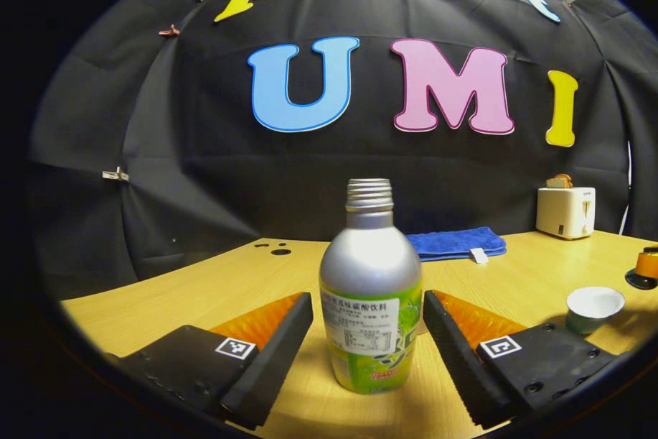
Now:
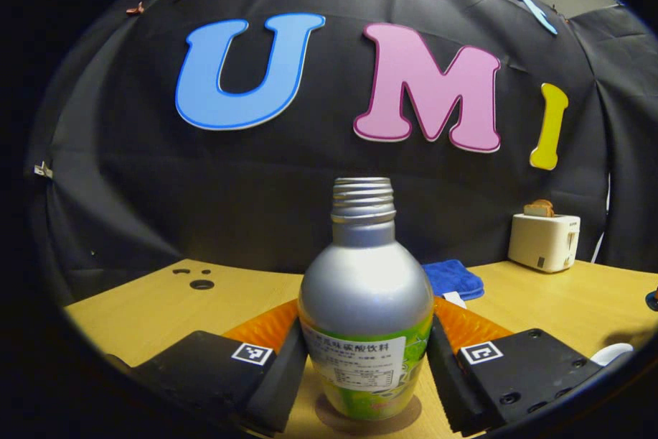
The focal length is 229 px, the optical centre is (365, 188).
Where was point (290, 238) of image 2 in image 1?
hidden
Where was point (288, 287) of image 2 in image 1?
hidden
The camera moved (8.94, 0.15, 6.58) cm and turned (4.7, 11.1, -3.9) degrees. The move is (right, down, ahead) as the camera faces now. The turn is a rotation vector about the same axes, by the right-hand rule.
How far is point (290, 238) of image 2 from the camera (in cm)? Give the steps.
Same point in image 1: hidden, so can't triangulate
Estimated depth ≈ 44.8 cm
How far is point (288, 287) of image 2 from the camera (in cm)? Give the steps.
Same point in image 1: hidden, so can't triangulate
Estimated depth ≈ 41.4 cm
